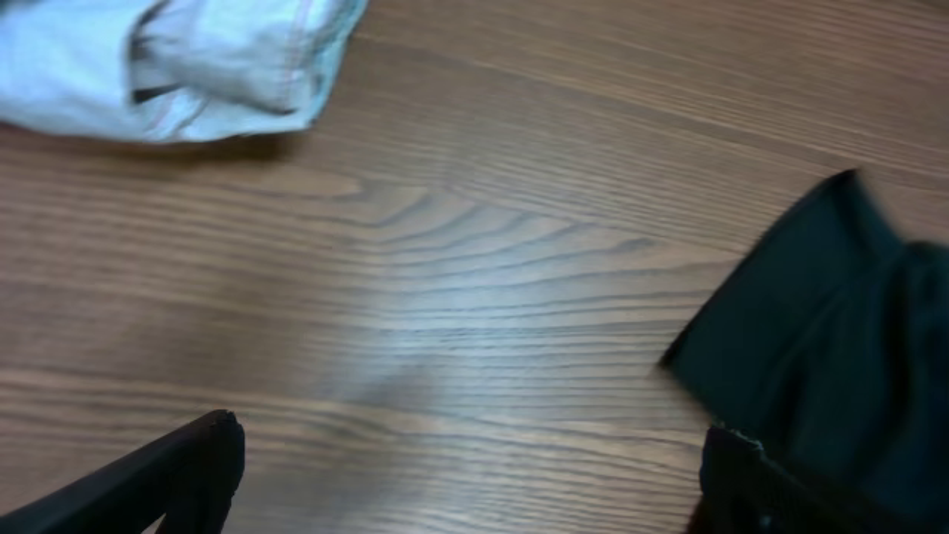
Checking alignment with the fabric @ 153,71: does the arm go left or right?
Left.
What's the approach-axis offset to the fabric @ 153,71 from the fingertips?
The fabric @ 153,71 is 11.7 centimeters ahead.
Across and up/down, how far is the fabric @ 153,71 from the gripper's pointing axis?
Shift 11.8 centimeters to the left and 6.0 centimeters up.
